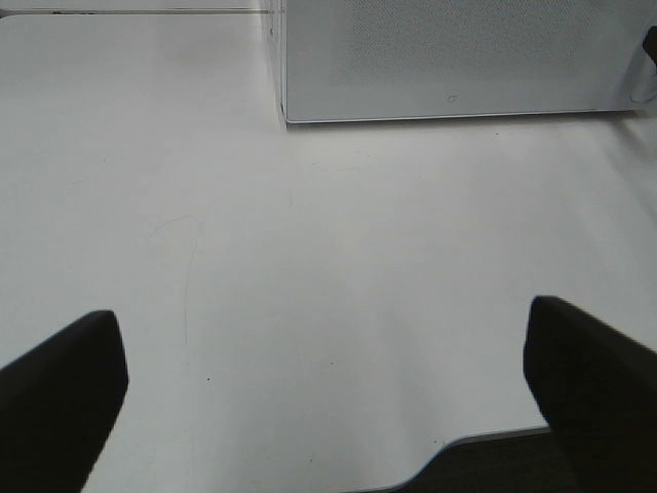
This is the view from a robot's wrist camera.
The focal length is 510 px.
fingertips to the microwave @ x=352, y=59 along approach axis:
39.6 centimeters
offset from gripper axis to the microwave:
3.0 centimeters right / 4.8 centimeters up
